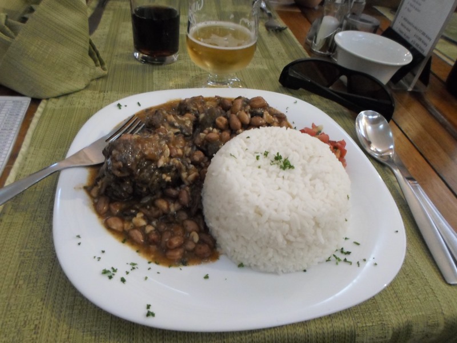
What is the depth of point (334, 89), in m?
0.403
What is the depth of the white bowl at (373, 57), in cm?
46.8
